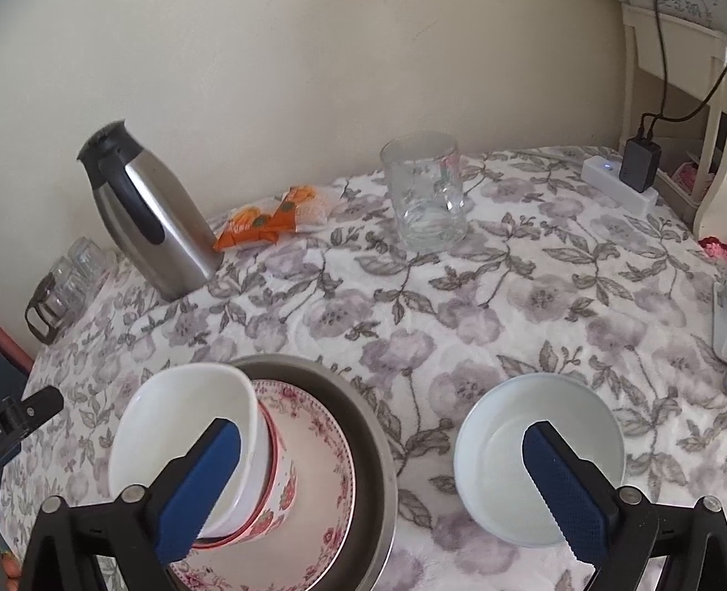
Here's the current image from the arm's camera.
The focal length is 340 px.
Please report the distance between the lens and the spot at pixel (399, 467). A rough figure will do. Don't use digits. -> Two hundred thirty-four millimetres
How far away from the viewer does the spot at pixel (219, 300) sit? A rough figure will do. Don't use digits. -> Four hundred eighteen millimetres
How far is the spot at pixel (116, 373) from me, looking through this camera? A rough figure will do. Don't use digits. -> Three hundred eighty-eight millimetres
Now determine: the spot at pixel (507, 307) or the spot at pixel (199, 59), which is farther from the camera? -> The spot at pixel (199, 59)
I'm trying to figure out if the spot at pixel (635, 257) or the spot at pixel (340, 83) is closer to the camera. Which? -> The spot at pixel (635, 257)
